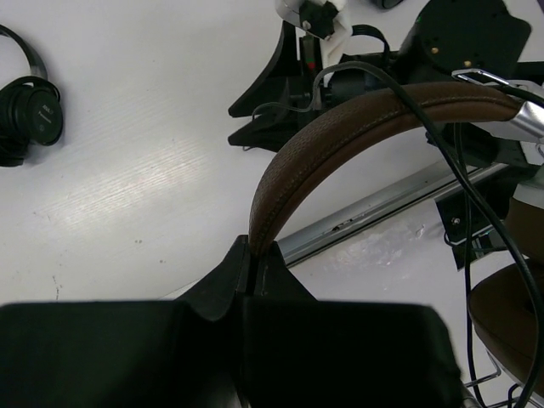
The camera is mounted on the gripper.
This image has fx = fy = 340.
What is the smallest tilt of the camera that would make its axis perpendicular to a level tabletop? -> 10°
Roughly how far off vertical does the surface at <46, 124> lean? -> 11°
